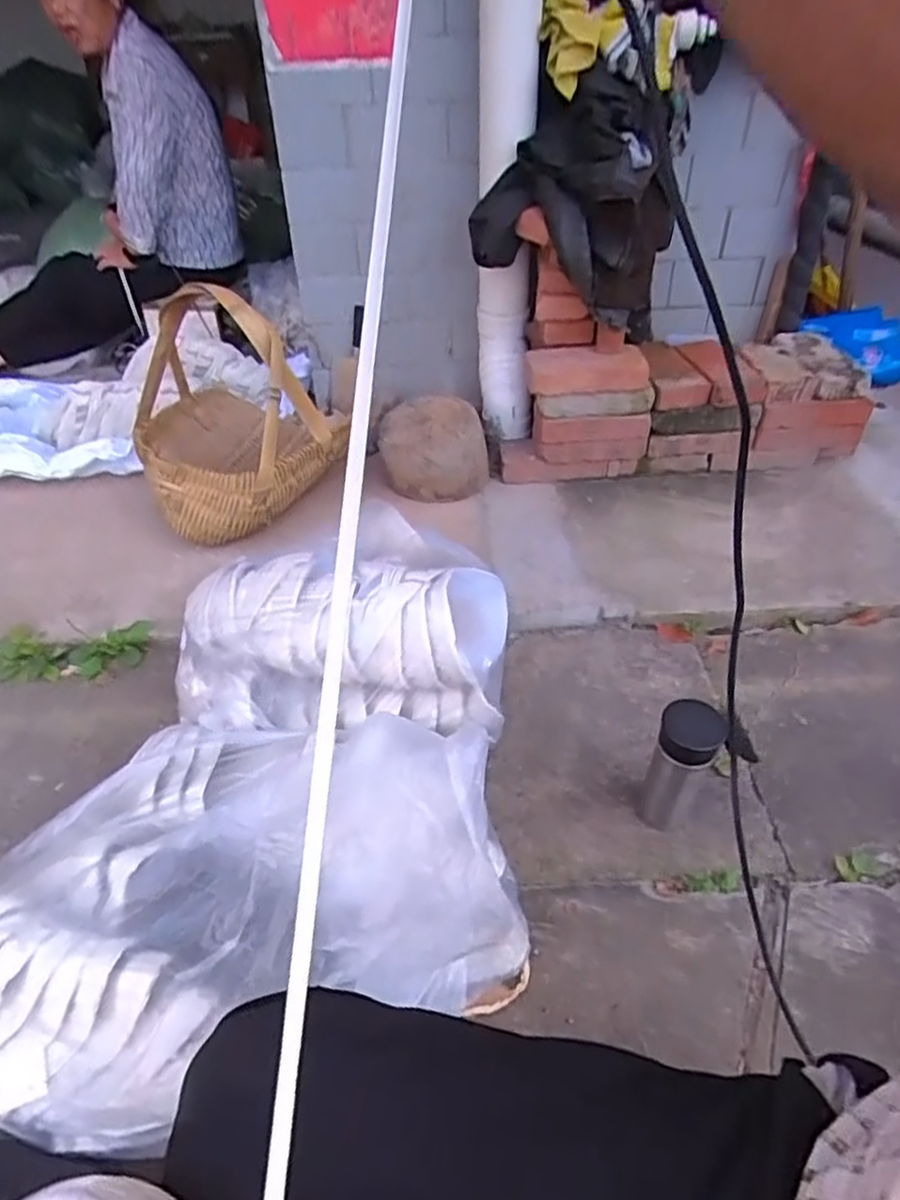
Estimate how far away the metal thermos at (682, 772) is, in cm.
90.2
